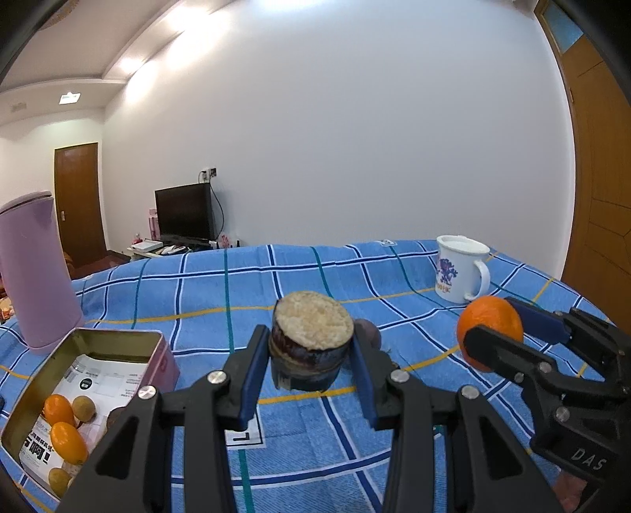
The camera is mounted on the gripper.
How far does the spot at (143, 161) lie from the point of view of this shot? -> 2.049 m.
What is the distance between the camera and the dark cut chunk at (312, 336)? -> 0.099 m.
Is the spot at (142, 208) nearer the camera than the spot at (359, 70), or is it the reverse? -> The spot at (359, 70).
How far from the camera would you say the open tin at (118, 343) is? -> 0.203 m.
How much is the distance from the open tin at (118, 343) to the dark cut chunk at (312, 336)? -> 0.248 m.
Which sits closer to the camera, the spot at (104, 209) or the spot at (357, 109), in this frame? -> The spot at (357, 109).
